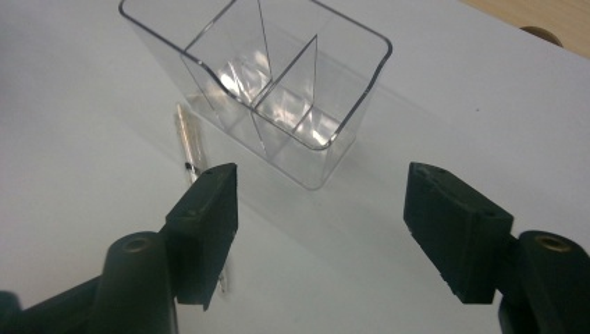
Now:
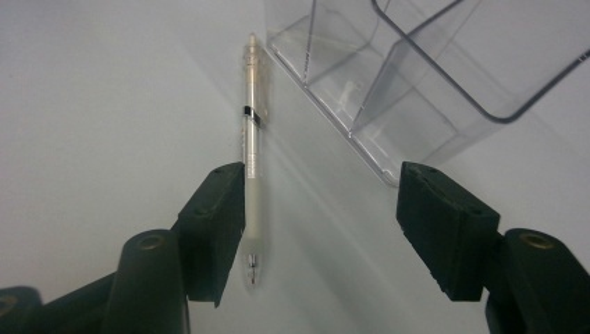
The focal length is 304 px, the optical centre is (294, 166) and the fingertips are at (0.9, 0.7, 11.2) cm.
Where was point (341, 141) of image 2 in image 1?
[266, 166]
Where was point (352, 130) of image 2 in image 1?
[269, 157]
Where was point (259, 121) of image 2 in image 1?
[199, 171]
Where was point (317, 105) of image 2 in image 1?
[241, 143]
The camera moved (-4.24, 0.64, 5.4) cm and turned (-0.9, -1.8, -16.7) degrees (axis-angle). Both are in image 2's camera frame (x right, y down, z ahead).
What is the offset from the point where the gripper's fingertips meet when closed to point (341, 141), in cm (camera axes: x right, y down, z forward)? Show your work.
Same point in image 1: (266, 166)
Lens distortion: small
Without the rotation = (266, 166) rotated by (0.9, 1.8, 16.7) degrees = (277, 155)
Shift in x = 277 − 341 = -64 px
Pixels from centre = 277 − 294 = -17 px
Depth = (focal length × move right − pixels from centre × move ahead) ÷ shift = (304 × (-4.24) − (-17) × 5.4) ÷ (-64) = (-1288.96 − (-91.8)) ÷ (-64) = -1197.16 ÷ (-64) = 18.7 cm
Right of the camera = (x − centre x) × depth ÷ focal length = (341 − 294) × 18.7 ÷ 304 = 2.9 cm
Down from the camera = (y − centre y) × depth ÷ focal length = (141 − 166) × 18.7 ÷ 304 = -1.5 cm
Offset = (right, down, depth) − fingertips = (2.9, -1.5, 18.7) − (0.9, 0.7, 11.2) = (2.0, -2.2, 7.5) cm
If I closed now, would that point be between the fingertips? no
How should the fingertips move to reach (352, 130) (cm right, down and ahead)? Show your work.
Same point in image 1: (269, 157)
Lens distortion: small
Without the rotation = (269, 157) rotated by (0.9, 1.8, 16.7) degrees = (283, 147)
Shift in x = 283 − 352 = -69 px
Pixels from centre = 283 − 294 = -11 px
Depth = (focal length × move right − pixels from centre × move ahead) ÷ shift = (304 × (-4.24) − (-11) × 5.4) ÷ (-69) = (-1288.96 − (-59.4)) ÷ (-69) = -1229.56 ÷ (-69) = 17.8 cm
Right of the camera = (x − centre x) × depth ÷ focal length = (352 − 294) × 17.8 ÷ 304 = 3.4 cm
Down from the camera = (y − centre y) × depth ÷ focal length = (130 − 166) × 17.8 ÷ 304 = -2.1 cm
Offset = (right, down, depth) − fingertips = (3.4, -2.1, 17.8) − (0.9, 0.7, 11.2) = (2.5, -2.8, 6.6) cm
If I closed now, would that point be between the fingertips? no
